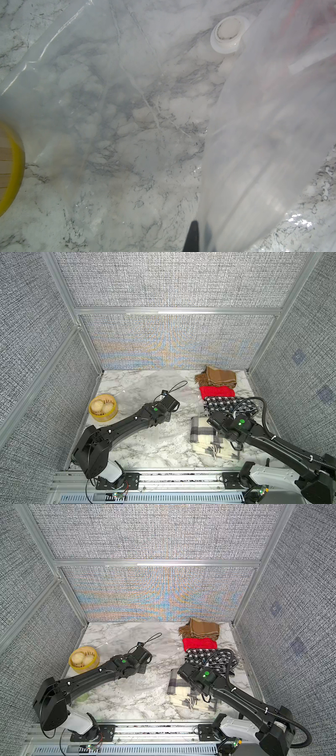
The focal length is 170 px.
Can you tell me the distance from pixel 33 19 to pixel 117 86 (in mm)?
229

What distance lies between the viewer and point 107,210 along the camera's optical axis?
0.789ft

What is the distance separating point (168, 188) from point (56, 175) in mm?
173

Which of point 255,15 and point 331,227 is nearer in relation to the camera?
point 331,227

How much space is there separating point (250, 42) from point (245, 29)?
0.065 ft

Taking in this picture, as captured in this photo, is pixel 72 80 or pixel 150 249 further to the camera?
pixel 72 80

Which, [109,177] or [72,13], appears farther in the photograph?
[72,13]

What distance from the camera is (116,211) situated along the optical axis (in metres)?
0.236

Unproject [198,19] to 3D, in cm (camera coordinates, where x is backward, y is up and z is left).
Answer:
(-24.9, 14.7, -4.7)

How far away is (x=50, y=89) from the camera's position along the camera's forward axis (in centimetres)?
30.5

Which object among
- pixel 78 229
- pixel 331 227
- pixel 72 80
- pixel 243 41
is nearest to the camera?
pixel 331 227

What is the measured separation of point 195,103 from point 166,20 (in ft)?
0.431

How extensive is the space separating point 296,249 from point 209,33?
0.280 m

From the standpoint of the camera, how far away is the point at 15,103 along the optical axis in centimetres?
32.5

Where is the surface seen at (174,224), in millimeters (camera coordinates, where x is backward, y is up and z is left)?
(-210, -116, -10)

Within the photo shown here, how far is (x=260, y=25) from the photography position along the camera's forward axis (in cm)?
22.3

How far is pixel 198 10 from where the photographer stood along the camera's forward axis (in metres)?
0.251

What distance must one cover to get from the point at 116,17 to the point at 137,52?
0.239 feet

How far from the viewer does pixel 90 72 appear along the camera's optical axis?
0.286 metres

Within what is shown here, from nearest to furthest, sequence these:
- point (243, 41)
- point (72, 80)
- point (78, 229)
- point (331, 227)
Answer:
point (331, 227) < point (243, 41) < point (78, 229) < point (72, 80)

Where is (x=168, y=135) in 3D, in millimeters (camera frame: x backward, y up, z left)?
(-232, -12, -3)

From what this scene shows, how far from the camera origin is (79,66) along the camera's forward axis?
0.967 ft

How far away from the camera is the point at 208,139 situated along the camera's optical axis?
21.6cm
